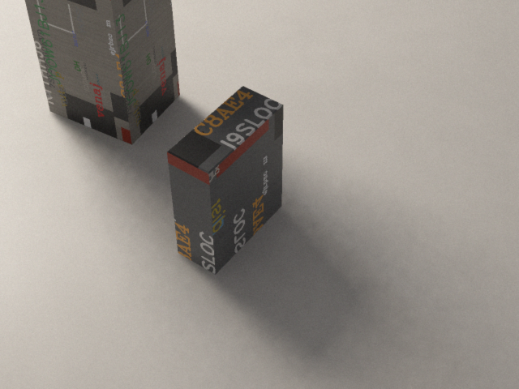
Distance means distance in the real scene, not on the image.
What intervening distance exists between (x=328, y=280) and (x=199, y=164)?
0.117 m

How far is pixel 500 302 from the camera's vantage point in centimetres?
55.3

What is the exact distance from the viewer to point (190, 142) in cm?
52.0

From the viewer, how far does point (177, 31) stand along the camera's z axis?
73.9 centimetres

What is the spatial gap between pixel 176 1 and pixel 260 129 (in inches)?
10.78

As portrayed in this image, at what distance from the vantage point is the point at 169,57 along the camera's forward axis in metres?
0.649

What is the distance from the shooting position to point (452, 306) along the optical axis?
551 millimetres

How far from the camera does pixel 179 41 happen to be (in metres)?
0.729

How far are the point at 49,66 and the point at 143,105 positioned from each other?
69mm

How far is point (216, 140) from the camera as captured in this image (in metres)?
0.521

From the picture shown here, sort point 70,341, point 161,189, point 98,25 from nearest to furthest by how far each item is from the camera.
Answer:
point 70,341 → point 98,25 → point 161,189

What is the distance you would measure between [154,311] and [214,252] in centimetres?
5.0

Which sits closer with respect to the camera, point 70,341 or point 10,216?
point 70,341

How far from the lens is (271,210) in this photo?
0.595 m

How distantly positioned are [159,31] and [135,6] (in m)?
0.040

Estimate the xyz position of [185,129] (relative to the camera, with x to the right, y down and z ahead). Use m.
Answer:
(-0.053, -0.046, 0.660)

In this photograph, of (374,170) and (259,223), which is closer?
(259,223)

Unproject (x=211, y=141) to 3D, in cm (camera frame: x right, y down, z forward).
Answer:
(-2.7, -3.0, 52.1)

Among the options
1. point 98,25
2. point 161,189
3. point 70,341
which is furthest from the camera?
point 161,189

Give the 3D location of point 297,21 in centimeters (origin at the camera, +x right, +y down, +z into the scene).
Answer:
(3.0, -13.9, 74.7)

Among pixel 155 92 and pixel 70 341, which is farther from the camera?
pixel 155 92

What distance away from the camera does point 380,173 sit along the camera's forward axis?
628 mm

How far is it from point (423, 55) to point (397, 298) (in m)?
0.238
